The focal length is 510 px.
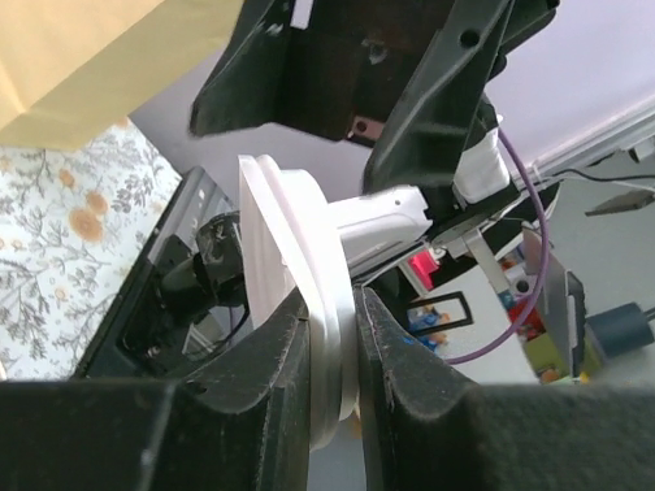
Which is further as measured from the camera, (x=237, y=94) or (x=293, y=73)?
(x=293, y=73)

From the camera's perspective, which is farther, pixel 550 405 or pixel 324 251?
pixel 324 251

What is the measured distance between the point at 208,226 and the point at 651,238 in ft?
10.444

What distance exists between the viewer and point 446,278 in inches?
77.08

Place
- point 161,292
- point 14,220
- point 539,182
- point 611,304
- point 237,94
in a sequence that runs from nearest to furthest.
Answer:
1. point 237,94
2. point 14,220
3. point 161,292
4. point 539,182
5. point 611,304

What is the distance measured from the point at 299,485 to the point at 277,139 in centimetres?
73.2

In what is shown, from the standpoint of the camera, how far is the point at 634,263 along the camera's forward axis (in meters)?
2.920

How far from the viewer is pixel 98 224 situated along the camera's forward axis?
0.542 metres

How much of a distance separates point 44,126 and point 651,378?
2899 millimetres

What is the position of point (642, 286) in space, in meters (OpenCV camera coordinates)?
(1.783, 0.232, 2.816)

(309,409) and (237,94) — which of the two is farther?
(237,94)

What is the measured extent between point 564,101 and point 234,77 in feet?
2.233

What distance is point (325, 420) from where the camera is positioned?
11.6 cm

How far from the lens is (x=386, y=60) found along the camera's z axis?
0.798 feet

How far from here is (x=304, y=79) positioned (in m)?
0.256

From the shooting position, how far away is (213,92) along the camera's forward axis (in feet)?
0.652

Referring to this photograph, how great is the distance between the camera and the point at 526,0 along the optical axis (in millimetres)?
283

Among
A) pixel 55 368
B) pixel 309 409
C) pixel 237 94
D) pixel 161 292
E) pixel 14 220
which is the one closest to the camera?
pixel 309 409

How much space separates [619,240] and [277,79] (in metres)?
3.329

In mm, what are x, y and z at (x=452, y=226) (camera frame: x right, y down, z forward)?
(150, -23, 605)

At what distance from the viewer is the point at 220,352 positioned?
60.7 cm

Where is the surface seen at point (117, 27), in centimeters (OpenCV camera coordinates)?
(-17.0, -17.6, 41.1)

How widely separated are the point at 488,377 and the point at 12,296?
267.5 centimetres
